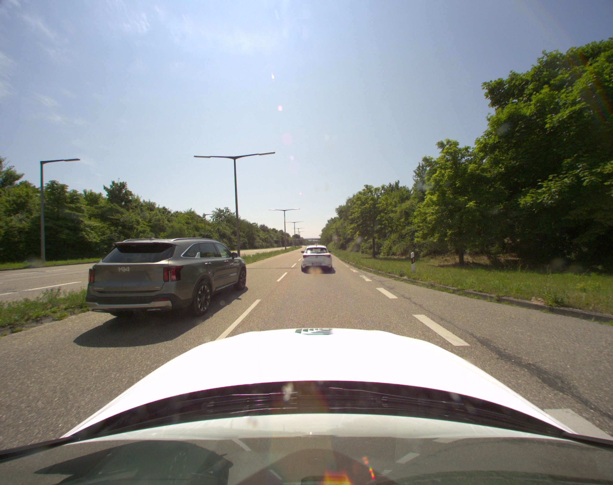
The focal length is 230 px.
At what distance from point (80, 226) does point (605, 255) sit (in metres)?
41.3

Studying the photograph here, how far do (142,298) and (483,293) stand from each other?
7.70 meters

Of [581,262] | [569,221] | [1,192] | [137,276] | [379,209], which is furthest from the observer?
[1,192]

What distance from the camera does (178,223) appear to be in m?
46.9

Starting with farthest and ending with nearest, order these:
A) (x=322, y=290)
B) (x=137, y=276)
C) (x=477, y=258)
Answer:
(x=477, y=258), (x=322, y=290), (x=137, y=276)

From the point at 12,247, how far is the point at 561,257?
41.4 m

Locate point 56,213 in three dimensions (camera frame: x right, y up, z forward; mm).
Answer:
(-26522, 2851, 23927)

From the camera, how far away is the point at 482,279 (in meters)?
7.80

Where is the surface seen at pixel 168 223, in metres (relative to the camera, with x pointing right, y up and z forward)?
(-27.02, 3.28, 43.52)

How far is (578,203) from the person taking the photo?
9.50m

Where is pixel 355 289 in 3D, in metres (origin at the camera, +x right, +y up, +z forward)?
(1.45, -1.57, 7.54)

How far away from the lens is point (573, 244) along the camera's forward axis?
39.2ft

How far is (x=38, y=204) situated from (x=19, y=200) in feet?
11.5

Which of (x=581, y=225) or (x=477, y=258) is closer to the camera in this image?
(x=581, y=225)

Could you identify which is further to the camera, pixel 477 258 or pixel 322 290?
pixel 477 258

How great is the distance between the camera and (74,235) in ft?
78.7

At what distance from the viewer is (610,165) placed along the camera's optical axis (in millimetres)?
8274

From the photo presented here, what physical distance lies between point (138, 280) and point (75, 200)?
3217 centimetres

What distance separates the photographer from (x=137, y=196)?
43.9 meters

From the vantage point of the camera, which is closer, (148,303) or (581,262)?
(148,303)

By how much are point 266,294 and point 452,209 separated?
11.8 meters

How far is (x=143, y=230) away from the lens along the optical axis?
36.5 metres

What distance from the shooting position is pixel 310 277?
10.6m
